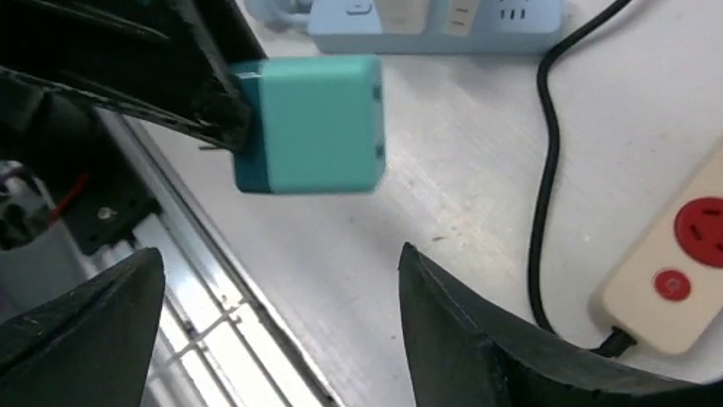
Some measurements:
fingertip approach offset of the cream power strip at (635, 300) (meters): 0.060
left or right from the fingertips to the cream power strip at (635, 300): right
